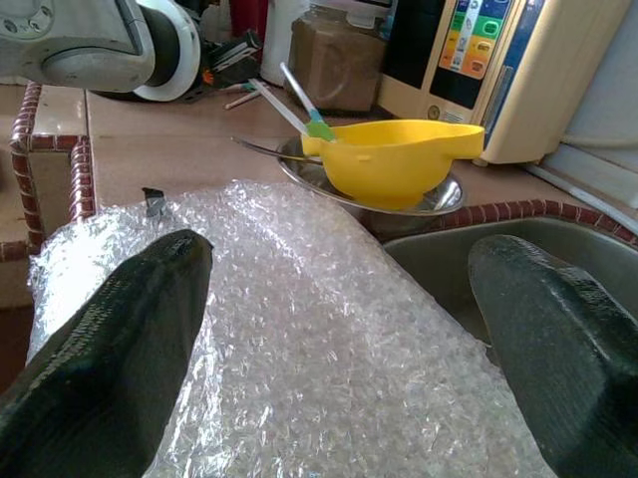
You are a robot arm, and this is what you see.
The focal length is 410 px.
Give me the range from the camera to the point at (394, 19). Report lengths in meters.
0.538
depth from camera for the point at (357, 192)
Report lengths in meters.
0.299
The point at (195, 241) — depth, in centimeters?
9.3
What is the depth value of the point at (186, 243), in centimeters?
9.0
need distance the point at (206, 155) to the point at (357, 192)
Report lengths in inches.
6.5
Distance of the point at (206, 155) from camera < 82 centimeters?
yes
